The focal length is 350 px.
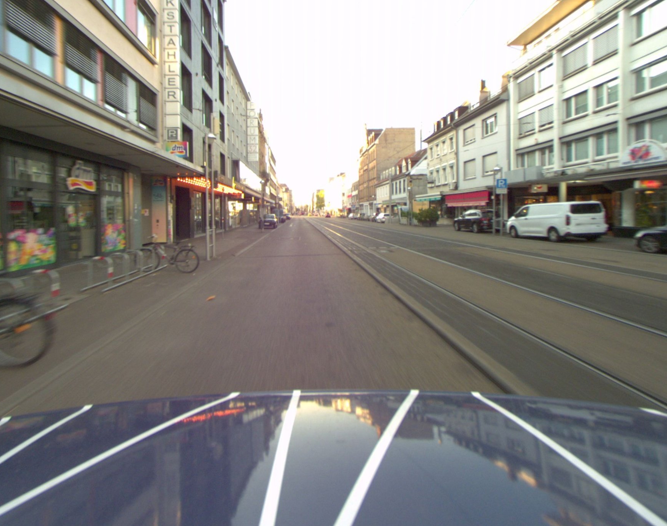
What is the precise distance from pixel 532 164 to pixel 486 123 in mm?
6954

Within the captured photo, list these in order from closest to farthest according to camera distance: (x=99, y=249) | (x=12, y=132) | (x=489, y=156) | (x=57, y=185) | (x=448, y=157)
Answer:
1. (x=12, y=132)
2. (x=57, y=185)
3. (x=99, y=249)
4. (x=489, y=156)
5. (x=448, y=157)

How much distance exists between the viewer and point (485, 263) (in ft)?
35.4

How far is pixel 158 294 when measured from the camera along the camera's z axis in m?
7.23

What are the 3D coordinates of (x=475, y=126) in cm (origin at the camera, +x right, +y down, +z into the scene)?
(1310, -1291, 3293)

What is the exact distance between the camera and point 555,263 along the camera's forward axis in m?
10.8

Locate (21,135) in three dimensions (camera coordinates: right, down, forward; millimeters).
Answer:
(-7029, -2815, 6806)

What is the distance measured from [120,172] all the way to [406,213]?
1450 inches

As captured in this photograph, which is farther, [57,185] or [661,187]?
[661,187]

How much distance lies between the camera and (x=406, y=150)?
243 ft

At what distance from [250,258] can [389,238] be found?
9.41 m

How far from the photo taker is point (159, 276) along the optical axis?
29.9 feet

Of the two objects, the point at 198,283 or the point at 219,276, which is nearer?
the point at 198,283

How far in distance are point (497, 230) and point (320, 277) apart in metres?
20.8

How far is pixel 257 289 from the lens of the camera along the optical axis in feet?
25.4

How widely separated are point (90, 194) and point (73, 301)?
5180mm

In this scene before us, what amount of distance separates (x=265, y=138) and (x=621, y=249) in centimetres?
5695

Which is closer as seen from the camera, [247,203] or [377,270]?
[377,270]

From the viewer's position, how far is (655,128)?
17.6 metres

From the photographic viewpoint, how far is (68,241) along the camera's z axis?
484 inches

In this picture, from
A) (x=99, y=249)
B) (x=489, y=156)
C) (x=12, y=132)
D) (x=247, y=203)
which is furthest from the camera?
(x=247, y=203)

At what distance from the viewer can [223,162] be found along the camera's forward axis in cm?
2815

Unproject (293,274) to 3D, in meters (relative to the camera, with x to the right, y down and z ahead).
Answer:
(-1.16, 0.28, 9.59)
